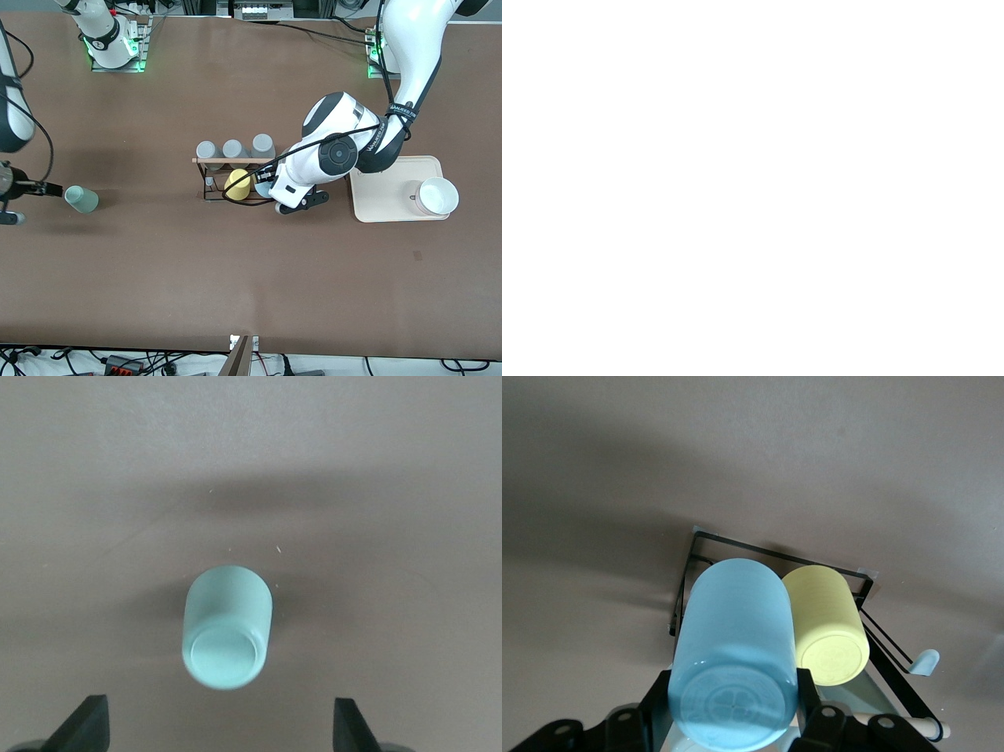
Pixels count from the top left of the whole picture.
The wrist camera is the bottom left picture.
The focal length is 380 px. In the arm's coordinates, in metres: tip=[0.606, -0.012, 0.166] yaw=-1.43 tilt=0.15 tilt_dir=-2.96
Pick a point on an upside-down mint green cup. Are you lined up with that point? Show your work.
Upside-down mint green cup: at (226, 626)
Spot straight below the gripper: (231, 622)
Error right in the image ≈ -0.004 m
Error up in the image ≈ -0.004 m
Image right, in the arm's axes = (cos(yaw), sin(yaw)) = (cos(-1.43), sin(-1.43)) = (0.140, -0.990)
Image up, in the arm's axes = (-sin(yaw), cos(yaw)) = (0.990, 0.140)
Move = error right × image right + error up × image up = -0.004 × (0.140, -0.990) + (-0.004) × (0.990, 0.140) = (-0.005, 0.003) m
Target = tip + move = (0.606, -0.012) + (-0.005, 0.003) = (0.601, -0.009) m
Distance to move = √((-0.005)² + 0.003²) = 0.006 m
Lined up (within 0.02 m)? 0.006 < 0.02, so yes
